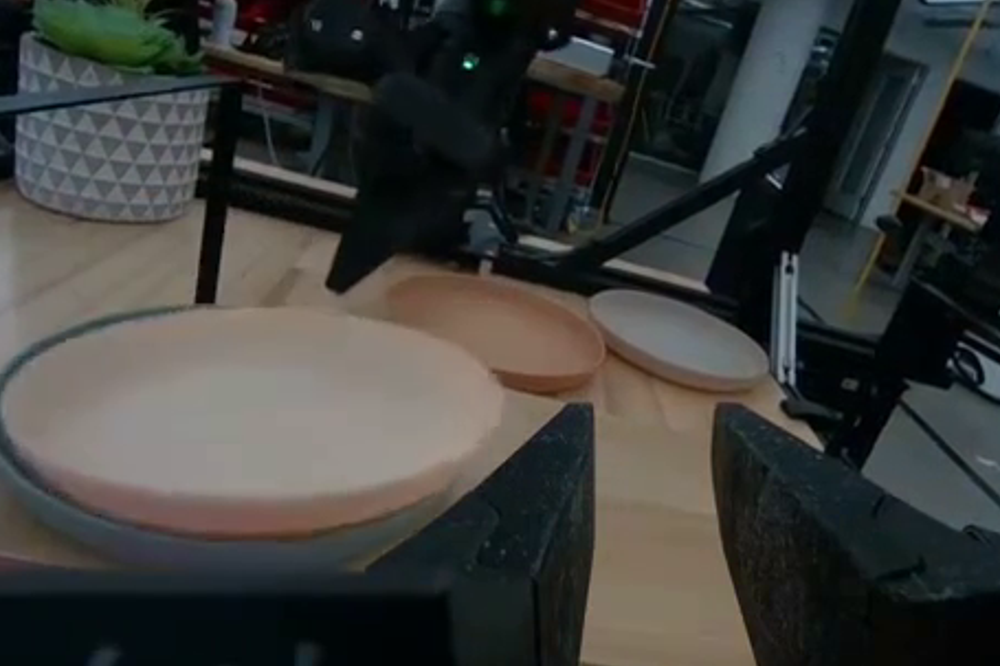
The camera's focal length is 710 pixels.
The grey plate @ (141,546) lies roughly 22 cm from the fingertips.
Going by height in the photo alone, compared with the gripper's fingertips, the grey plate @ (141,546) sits lower.
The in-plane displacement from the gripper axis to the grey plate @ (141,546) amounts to 17 cm left and 10 cm down.
